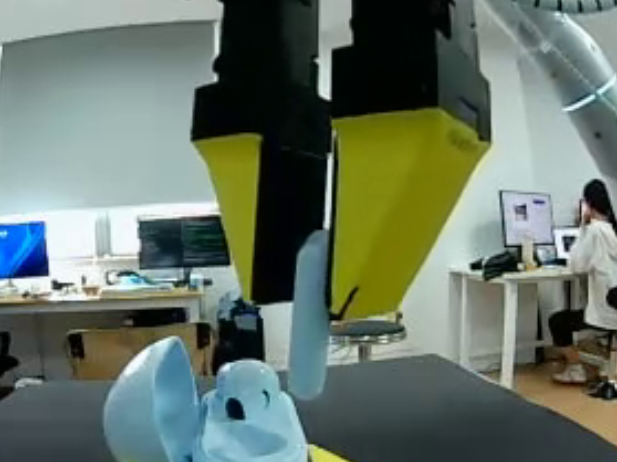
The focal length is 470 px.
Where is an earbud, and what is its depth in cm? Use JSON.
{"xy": [308, 312], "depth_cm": 8.5}
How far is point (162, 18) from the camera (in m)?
2.680
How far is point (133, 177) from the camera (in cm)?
273.6
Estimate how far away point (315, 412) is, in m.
0.516
